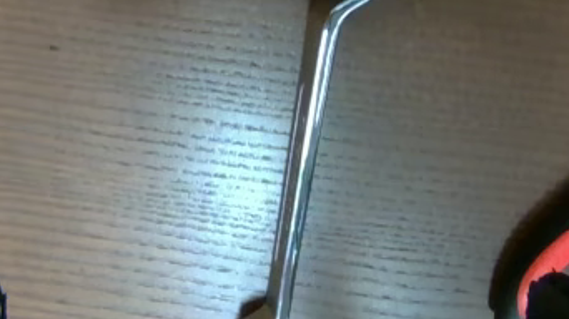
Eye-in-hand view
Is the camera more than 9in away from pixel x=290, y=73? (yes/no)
No

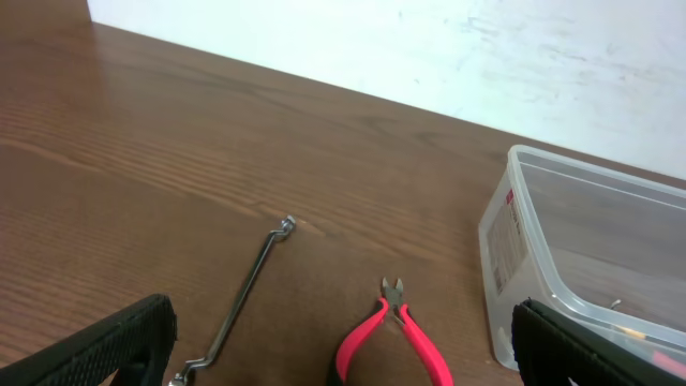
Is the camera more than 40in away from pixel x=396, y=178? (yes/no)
No

